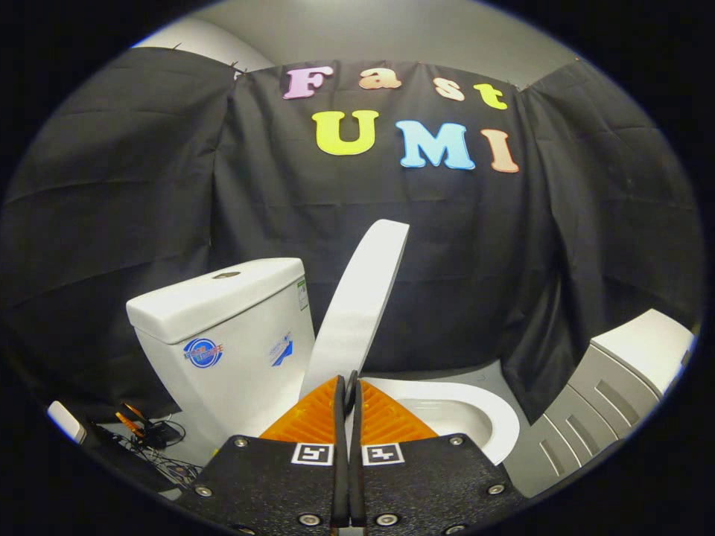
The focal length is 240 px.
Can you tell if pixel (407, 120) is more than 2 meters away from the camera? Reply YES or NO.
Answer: NO
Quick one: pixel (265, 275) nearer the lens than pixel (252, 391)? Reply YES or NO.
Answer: NO
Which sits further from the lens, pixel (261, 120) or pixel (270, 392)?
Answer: pixel (261, 120)
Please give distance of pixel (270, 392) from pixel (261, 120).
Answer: 1.399 meters
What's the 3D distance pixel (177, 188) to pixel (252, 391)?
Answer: 1.101 meters
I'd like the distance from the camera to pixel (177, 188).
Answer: 0.862 meters
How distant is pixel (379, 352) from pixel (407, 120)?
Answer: 1.380 meters
